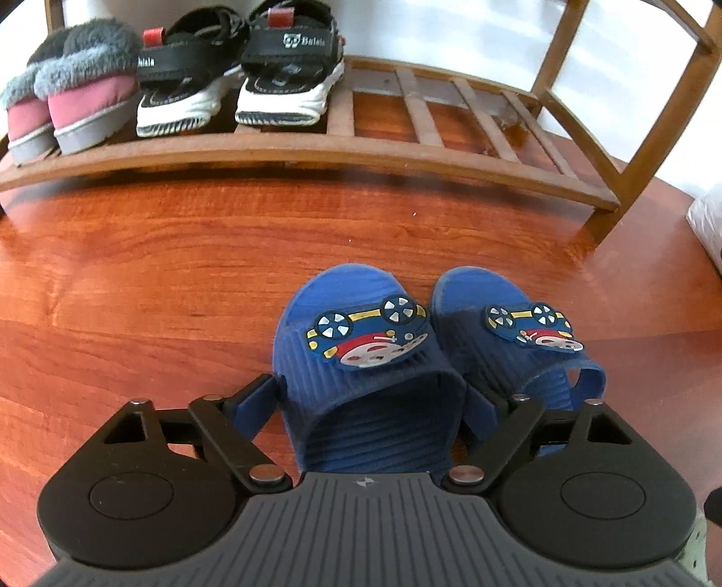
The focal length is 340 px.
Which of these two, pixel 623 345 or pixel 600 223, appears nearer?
pixel 623 345

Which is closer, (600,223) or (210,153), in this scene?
(210,153)

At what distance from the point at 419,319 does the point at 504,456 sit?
0.273 feet

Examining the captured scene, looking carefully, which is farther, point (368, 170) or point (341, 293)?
point (368, 170)

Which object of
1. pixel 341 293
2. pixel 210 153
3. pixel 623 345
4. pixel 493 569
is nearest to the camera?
pixel 493 569

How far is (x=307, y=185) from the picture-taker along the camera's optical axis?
263 millimetres

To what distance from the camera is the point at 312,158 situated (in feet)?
0.707

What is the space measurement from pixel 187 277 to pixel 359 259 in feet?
0.387

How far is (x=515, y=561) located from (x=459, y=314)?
14.7 cm

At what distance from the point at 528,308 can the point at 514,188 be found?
0.193 metres

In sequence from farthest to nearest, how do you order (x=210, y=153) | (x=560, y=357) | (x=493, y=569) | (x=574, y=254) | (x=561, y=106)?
(x=561, y=106) > (x=574, y=254) > (x=210, y=153) > (x=560, y=357) > (x=493, y=569)

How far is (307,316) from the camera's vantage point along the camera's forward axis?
156 millimetres

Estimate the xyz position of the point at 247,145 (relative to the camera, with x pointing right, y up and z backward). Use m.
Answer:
(-0.083, 0.103, -0.204)

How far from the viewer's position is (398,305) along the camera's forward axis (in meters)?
0.150

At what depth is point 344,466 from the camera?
12.5 cm

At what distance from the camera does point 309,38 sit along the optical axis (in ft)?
0.579

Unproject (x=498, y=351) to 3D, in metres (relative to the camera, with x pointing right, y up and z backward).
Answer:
(0.060, -0.025, -0.147)

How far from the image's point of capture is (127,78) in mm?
188

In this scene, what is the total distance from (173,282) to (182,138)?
106mm

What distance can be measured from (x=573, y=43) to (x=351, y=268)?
17.52 inches

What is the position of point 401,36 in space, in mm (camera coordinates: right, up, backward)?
(39, 311, -316)

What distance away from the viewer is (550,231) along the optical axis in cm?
28.4

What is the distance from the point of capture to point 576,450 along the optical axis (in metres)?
0.062
